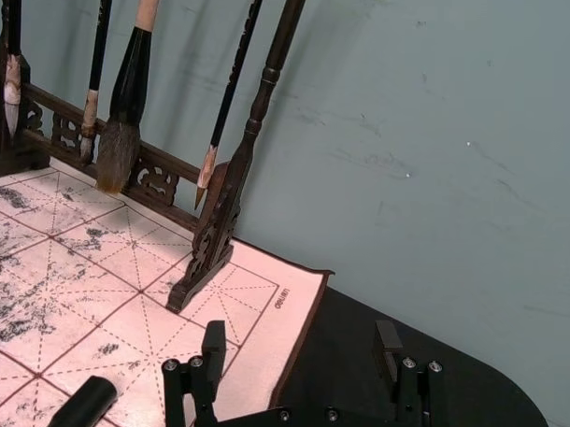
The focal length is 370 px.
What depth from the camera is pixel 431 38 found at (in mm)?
328

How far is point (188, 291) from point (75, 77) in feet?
1.02

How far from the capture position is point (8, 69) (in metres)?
0.32

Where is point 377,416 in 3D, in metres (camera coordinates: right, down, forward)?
(0.071, 0.157, 0.281)

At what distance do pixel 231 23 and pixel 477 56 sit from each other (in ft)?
0.76

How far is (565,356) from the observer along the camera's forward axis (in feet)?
1.26

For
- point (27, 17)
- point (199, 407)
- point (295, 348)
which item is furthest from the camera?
point (27, 17)

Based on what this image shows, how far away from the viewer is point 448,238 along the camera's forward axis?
37.9 cm

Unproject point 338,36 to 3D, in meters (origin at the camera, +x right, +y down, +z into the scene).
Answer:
(0.051, -0.167, 0.347)

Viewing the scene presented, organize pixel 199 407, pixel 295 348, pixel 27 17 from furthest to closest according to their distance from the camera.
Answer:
pixel 27 17, pixel 295 348, pixel 199 407

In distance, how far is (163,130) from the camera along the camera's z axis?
425 mm

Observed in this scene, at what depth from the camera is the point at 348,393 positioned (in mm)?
290

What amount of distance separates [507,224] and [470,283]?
0.238 ft

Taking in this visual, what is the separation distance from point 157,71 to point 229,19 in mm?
100

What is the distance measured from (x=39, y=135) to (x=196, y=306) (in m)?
0.23

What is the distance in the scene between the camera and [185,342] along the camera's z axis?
281 millimetres

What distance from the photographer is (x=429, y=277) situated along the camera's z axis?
397 mm

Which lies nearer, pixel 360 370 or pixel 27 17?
pixel 360 370

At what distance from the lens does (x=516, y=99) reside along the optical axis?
325 millimetres

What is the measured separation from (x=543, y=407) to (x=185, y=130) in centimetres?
51.1

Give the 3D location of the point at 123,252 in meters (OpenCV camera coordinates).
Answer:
(-0.152, 0.037, 0.344)

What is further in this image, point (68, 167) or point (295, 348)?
point (68, 167)
